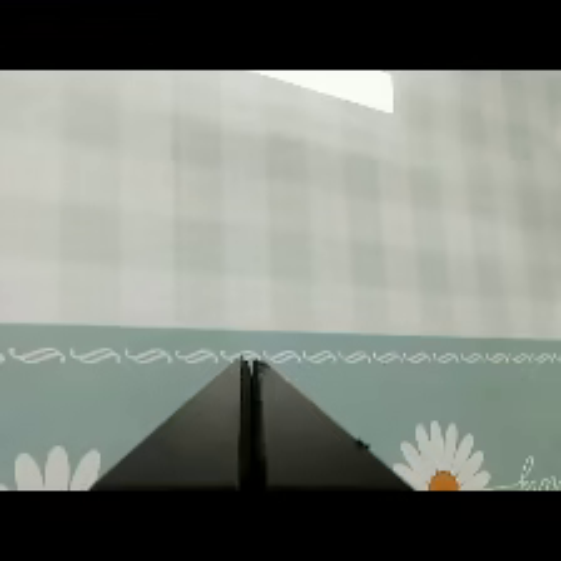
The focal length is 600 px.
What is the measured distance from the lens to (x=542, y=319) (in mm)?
612

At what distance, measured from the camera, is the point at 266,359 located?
43.9 cm

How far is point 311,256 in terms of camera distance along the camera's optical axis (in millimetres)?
478

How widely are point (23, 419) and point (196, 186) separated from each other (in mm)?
197

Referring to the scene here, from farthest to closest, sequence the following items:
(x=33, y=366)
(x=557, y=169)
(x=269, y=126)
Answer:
(x=557, y=169), (x=269, y=126), (x=33, y=366)

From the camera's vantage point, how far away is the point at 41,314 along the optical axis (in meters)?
0.365

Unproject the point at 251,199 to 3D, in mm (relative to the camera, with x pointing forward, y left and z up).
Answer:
(459, 7, 70)

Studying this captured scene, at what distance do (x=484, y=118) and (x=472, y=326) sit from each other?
22.9 centimetres

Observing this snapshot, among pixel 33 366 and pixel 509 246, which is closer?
pixel 33 366

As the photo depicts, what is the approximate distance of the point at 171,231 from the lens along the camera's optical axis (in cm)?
42.0

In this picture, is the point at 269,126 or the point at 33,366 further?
the point at 269,126

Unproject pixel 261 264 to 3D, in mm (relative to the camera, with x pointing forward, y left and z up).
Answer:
(453, 0, 20)

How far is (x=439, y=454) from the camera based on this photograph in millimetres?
506

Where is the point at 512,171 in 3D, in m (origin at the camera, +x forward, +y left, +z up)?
(0.636, -0.265, 0.126)

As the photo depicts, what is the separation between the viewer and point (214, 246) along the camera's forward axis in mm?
434

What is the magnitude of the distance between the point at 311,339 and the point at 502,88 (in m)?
0.393

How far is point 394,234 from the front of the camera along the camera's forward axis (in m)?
0.529

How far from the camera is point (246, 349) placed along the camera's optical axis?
433mm

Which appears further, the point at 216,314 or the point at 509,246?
the point at 509,246

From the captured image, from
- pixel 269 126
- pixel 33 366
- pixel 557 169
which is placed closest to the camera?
pixel 33 366

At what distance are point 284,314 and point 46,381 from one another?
0.584 feet

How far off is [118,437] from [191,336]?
8.2 cm

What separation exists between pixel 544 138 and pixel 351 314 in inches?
14.42
